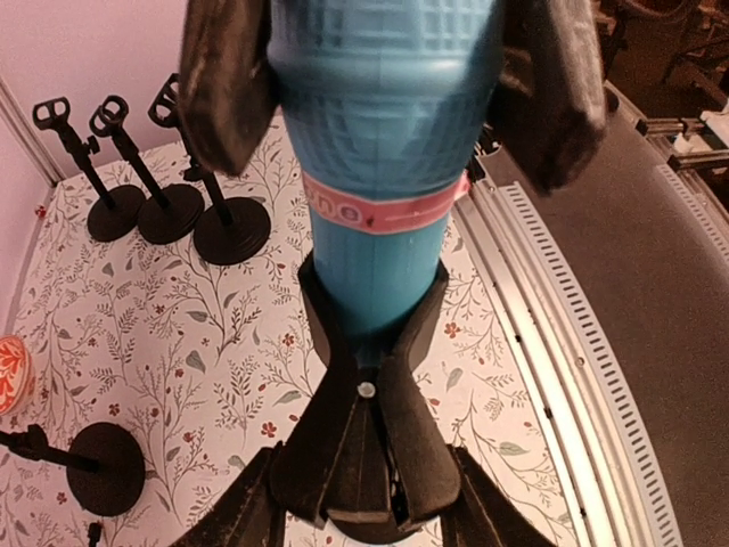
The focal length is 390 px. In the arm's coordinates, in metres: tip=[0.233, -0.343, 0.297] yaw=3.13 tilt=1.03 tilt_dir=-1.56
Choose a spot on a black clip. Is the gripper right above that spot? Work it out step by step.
Black clip: at (365, 432)
Going straight down, the gripper lands at: (362, 465)
Gap right in the picture ≈ 0.001 m
Gap up in the picture ≈ 0.006 m
Picture right, in the arm's axes = (cos(yaw), sin(yaw)) = (cos(3.13), sin(3.13)) = (-1.000, 0.012)
Picture up, in the arm's axes = (-sin(yaw), cos(yaw)) = (-0.012, -1.000)
Move = gap right × picture right + gap up × picture up = 0.001 × (-1.000, 0.012) + 0.006 × (-0.012, -1.000) = (-0.001, -0.006) m
Target = tip + move = (0.233, -0.343) + (-0.001, -0.006) = (0.232, -0.349) m
Length of the move = √((-0.001)² + (-0.006)²) = 0.006 m
Lined up (within 0.02 m)? 0.006 < 0.02, so yes
